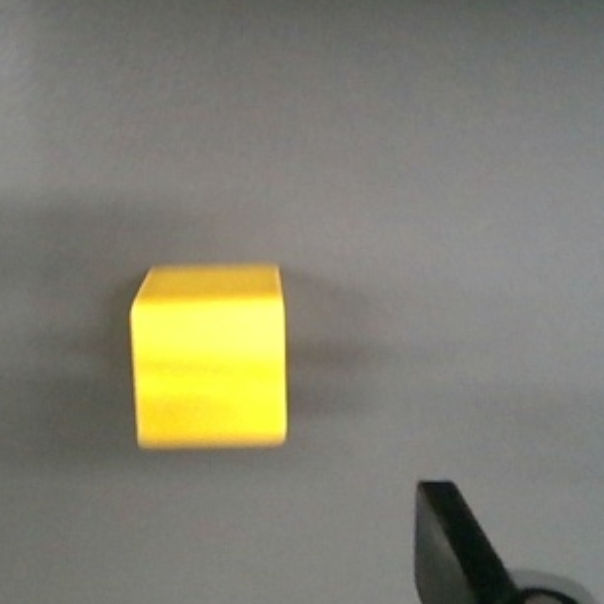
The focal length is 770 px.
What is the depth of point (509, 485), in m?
0.308
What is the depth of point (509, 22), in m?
0.278
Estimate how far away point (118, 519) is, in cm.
31.3
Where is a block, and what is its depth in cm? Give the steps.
Location: (208, 323)
Endpoints: (131, 359), (283, 354)
Apparent span = √((283 − 131)² + (359 − 354)²) = 152 px
Physical span ≈ 4.8 cm
Distance from the camera = focal length × physical span / apparent span = 770 × 4.8 / 152 = 24.3 cm
